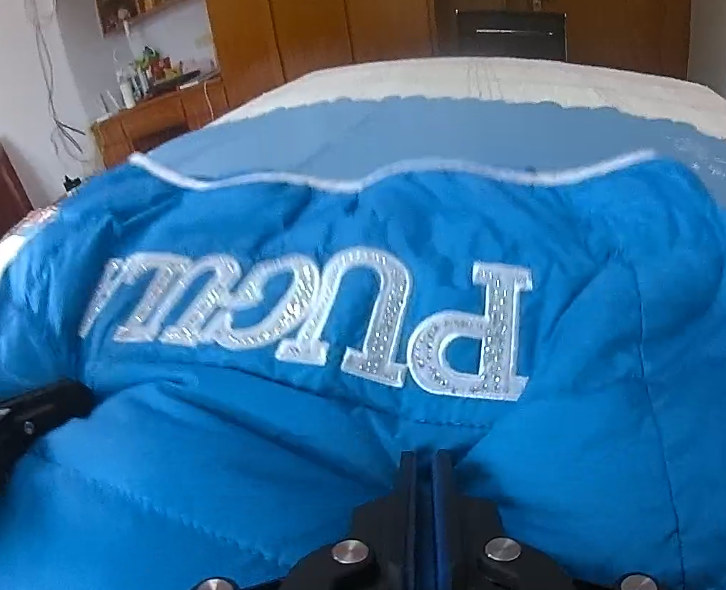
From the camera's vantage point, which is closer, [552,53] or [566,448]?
[566,448]

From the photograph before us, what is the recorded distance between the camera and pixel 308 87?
0.803 meters

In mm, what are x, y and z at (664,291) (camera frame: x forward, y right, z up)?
(122, 99, 4)

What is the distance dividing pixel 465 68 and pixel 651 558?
876 mm

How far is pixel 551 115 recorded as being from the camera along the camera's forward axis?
0.456 metres

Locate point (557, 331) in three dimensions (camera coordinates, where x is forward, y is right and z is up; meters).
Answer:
(0.129, 0.061, -0.011)

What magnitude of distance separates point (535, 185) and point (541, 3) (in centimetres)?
235.1

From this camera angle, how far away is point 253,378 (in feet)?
0.459

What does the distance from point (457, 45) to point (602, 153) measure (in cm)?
145.7

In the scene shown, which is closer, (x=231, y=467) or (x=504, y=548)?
(x=504, y=548)

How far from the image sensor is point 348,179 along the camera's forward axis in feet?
1.176

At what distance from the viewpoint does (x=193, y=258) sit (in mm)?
203

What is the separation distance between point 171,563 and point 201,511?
17mm

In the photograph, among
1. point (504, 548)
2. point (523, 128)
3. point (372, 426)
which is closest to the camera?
point (504, 548)

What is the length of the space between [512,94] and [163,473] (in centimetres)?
62.2

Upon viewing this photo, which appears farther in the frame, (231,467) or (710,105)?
(710,105)

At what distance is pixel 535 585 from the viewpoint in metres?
0.056

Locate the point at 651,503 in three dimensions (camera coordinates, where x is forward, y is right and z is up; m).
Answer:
(0.078, 0.067, -0.048)

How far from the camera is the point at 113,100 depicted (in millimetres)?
2410

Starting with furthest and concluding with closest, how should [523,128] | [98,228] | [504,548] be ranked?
[523,128]
[98,228]
[504,548]

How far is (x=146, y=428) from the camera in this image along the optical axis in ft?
0.400

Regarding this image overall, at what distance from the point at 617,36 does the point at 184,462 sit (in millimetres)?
2591

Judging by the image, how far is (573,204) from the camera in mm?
183
